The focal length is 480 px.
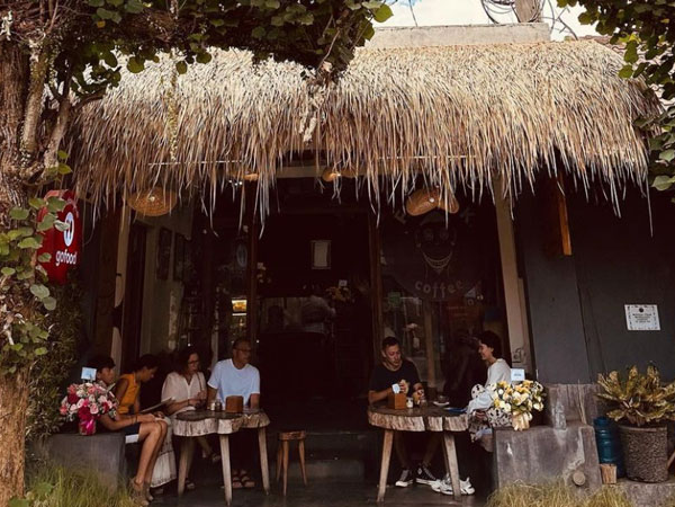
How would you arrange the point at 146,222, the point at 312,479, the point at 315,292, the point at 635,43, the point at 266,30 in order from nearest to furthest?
the point at 266,30 → the point at 635,43 → the point at 312,479 → the point at 146,222 → the point at 315,292

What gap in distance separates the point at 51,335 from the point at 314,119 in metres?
2.89

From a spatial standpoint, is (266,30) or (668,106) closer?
(266,30)

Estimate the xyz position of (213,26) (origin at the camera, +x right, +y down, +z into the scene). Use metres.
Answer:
(-0.75, -1.37, 2.86)

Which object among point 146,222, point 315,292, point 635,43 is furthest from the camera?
point 315,292

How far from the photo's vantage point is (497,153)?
3.94 metres

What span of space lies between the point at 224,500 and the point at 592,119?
14.8 feet

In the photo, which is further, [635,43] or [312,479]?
[312,479]

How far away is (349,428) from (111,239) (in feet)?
11.0

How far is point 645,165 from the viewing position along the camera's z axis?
13.4 ft

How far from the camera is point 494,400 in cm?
410

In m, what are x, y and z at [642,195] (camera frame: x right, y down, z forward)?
(2.99, -0.57, 4.87)

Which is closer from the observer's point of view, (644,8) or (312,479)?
(644,8)

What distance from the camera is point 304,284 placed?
772cm

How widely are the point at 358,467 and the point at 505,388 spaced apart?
5.77 ft

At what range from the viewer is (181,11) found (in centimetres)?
275

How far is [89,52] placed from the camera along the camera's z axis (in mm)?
2792

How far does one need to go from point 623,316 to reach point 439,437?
7.02 ft

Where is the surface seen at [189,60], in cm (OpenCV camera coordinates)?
(-92, -120, 293)

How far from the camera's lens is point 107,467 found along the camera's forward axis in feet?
12.4

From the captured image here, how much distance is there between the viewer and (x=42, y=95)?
8.13 feet

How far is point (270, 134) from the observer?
3.83 metres

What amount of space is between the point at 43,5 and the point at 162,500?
382 cm
